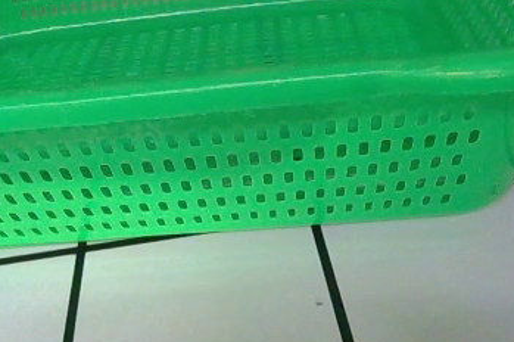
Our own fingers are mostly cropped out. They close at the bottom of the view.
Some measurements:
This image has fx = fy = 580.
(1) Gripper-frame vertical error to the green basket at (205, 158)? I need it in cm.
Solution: Down 2.7 centimetres
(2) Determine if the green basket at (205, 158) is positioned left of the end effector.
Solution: Yes
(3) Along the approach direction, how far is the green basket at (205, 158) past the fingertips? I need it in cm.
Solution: 10.2 centimetres
